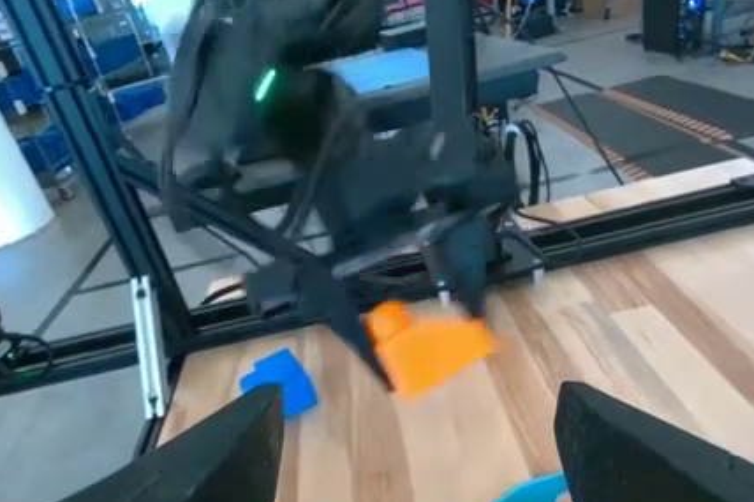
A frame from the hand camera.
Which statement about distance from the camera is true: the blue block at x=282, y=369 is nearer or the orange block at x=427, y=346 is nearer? the orange block is nearer
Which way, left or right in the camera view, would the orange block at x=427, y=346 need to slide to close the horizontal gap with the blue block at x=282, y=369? left
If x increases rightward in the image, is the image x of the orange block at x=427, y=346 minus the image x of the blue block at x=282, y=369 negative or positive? positive
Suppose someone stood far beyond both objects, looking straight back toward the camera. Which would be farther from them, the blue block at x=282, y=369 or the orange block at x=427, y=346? the orange block
